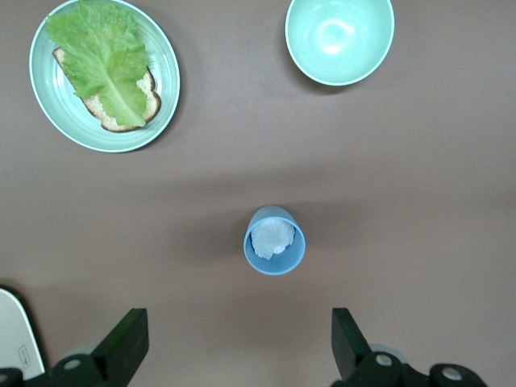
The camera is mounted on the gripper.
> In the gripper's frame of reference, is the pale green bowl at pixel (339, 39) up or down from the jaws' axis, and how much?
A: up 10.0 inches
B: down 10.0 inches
A
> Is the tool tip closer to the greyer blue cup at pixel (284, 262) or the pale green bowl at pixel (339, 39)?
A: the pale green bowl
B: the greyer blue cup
B
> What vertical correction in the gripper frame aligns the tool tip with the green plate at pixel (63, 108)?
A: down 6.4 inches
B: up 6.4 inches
B
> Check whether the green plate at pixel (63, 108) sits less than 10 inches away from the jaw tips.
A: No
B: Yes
A
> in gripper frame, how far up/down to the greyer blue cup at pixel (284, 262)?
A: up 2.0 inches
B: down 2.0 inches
B
